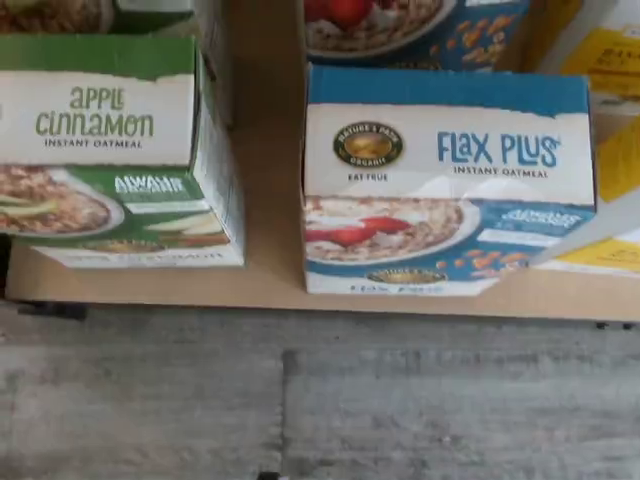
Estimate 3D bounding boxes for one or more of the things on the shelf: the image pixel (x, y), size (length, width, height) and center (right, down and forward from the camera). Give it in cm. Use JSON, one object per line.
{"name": "blue oatmeal box", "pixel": [417, 182], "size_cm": [12.1, 8.2, 20.7], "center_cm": [5.3, -1.5, 35.4]}

